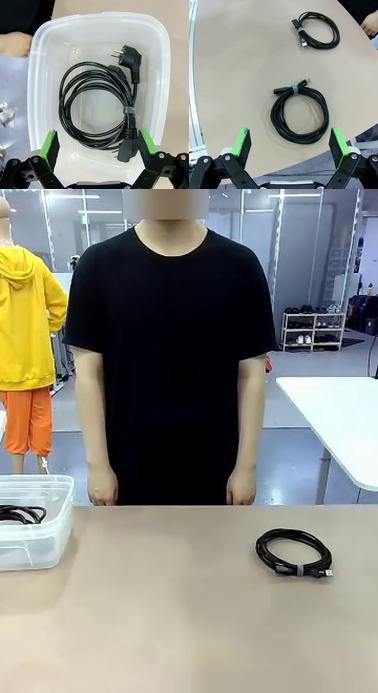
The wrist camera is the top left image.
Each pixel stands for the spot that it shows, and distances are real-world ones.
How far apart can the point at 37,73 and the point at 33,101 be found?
0.05m

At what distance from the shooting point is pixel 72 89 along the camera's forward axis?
304 mm

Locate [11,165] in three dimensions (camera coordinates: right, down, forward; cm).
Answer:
(-6.1, 5.1, 8.3)

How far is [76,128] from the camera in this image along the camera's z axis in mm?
290

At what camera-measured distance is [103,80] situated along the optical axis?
0.29 metres

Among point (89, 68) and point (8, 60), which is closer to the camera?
point (89, 68)

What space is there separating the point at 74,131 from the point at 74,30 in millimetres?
195

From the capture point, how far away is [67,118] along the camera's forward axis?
28.8 cm

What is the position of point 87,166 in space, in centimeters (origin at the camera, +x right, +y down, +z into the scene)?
(-1.8, 17.8, 32.2)

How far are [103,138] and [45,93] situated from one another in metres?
0.16

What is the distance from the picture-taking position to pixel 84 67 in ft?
0.98

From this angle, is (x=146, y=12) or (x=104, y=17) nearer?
(x=104, y=17)

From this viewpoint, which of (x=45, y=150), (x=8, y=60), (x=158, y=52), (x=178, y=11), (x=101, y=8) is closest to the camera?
(x=45, y=150)

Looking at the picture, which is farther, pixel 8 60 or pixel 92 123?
pixel 8 60

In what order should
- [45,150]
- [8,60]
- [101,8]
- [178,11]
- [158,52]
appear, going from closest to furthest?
[45,150]
[158,52]
[178,11]
[101,8]
[8,60]

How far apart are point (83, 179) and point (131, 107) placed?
0.21m

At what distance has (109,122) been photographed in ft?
0.98

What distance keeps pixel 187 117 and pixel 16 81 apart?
71.51 inches

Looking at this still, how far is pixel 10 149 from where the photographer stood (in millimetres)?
1845

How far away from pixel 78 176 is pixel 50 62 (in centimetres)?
26.4

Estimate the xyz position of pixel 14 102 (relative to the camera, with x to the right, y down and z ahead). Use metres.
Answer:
(-1.055, 0.097, 1.676)

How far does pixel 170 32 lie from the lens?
0.24 m

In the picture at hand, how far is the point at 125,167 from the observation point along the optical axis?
30.0cm
